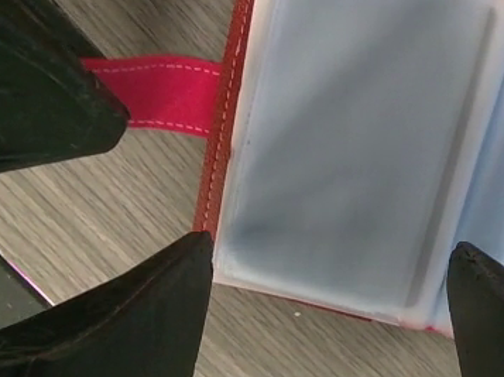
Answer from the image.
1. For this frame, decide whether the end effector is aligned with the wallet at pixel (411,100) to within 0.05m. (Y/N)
Y.
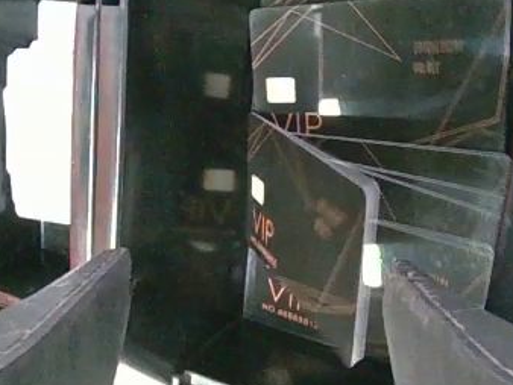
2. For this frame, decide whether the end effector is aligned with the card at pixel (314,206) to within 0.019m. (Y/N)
N.
